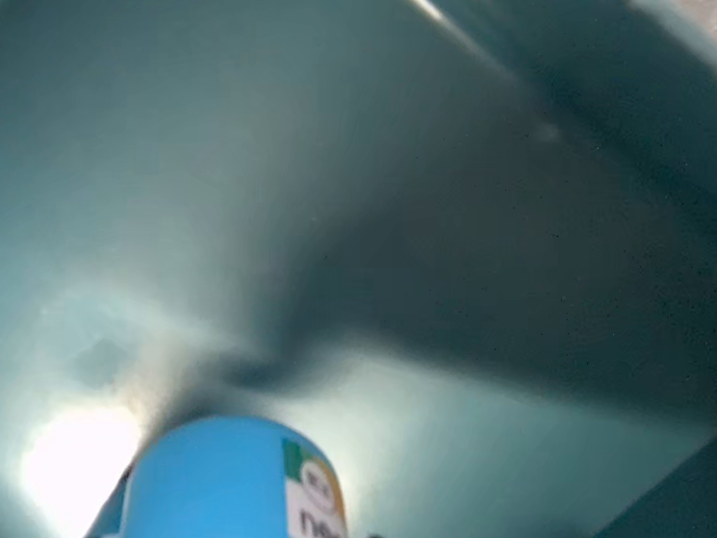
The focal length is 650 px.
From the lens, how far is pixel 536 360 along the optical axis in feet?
0.424

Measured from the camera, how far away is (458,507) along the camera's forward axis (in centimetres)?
13.6

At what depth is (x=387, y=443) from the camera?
13.3 cm

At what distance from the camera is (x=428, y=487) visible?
135 millimetres

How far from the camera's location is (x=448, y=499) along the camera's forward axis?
0.445ft

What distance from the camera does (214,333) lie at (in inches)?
4.94

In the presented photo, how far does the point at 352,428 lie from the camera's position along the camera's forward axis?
0.435ft

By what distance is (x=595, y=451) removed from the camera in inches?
5.24

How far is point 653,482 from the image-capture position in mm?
134
